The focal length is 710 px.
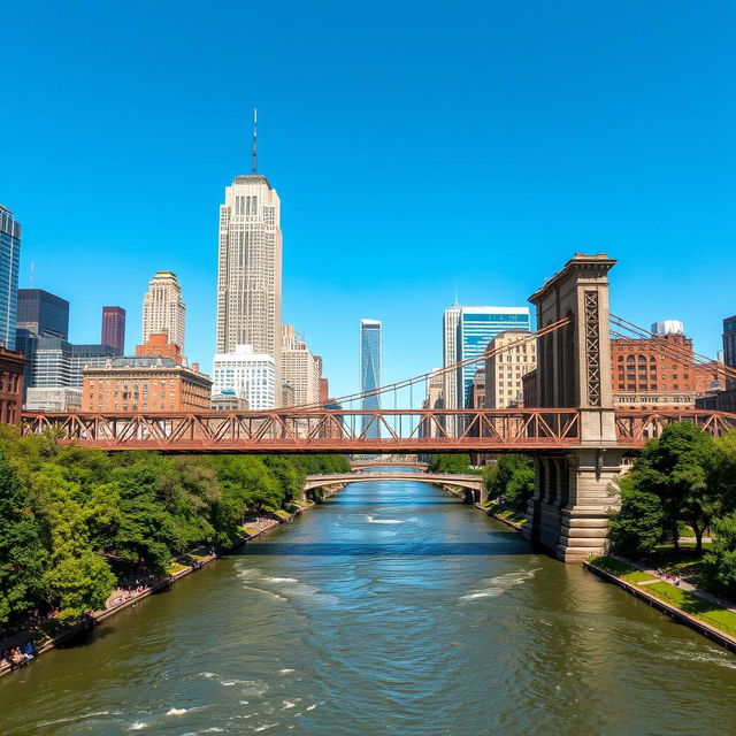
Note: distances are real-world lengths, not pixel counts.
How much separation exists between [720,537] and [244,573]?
4250 centimetres

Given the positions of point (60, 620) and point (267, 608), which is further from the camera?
point (267, 608)

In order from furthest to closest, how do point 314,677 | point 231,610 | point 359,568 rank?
point 359,568 > point 231,610 > point 314,677

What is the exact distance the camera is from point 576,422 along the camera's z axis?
3059 inches

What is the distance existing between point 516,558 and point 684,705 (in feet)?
138

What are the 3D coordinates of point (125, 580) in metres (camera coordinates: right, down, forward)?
(-19.91, 17.45, 58.72)

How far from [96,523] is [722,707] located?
41.2 meters

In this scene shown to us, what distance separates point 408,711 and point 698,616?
24.3 meters

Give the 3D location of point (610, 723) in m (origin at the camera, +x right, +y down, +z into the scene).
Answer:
(11.45, 16.83, 33.75)

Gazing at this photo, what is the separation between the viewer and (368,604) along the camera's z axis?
186ft

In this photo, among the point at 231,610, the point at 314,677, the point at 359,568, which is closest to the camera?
the point at 314,677

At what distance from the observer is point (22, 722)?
33.1 meters

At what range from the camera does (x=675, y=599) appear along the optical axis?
174 feet

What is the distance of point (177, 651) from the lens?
4425cm

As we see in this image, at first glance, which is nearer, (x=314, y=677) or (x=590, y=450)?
(x=314, y=677)

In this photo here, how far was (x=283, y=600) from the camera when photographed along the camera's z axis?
189ft

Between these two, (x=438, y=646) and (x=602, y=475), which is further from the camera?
(x=602, y=475)

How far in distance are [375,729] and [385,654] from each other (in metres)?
10.7

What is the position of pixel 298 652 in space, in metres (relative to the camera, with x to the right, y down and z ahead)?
(-4.30, 17.60, 44.12)

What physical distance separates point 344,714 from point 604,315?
5436 centimetres

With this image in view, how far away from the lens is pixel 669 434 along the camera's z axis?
218 ft

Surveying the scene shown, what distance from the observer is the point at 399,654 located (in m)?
43.9

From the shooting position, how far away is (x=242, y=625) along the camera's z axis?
165ft
